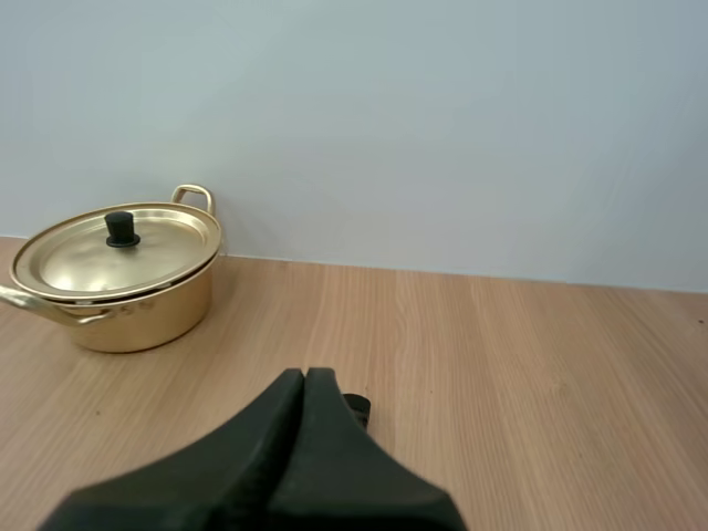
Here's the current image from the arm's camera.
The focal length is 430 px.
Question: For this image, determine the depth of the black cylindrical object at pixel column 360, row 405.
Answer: 12.3 inches

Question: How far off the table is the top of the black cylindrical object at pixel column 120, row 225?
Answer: 4.0 inches

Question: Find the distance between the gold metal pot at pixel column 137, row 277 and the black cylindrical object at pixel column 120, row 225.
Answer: 2.3 inches

